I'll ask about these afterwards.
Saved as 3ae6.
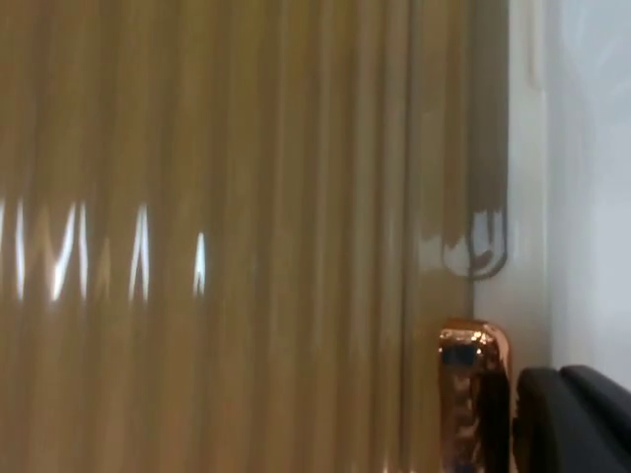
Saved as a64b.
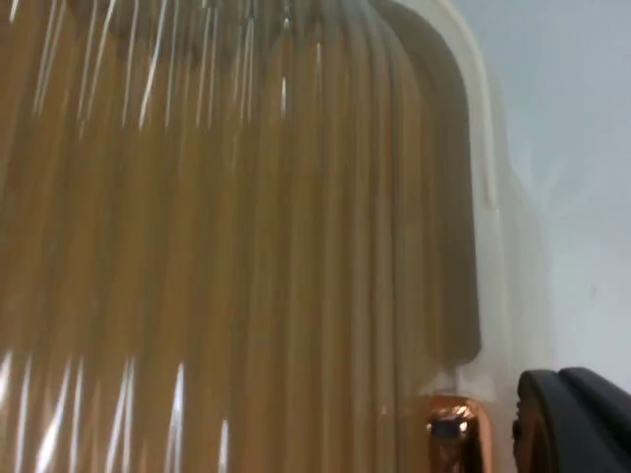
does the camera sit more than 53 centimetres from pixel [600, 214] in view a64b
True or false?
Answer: False
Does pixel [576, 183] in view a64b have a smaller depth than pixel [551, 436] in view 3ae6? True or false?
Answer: False
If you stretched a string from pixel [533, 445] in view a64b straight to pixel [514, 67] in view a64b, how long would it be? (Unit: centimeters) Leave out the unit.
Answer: 25.2
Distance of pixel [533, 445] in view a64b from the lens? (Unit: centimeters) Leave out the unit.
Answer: 11.1
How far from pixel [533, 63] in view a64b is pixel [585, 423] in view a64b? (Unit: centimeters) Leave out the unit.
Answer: 25.9
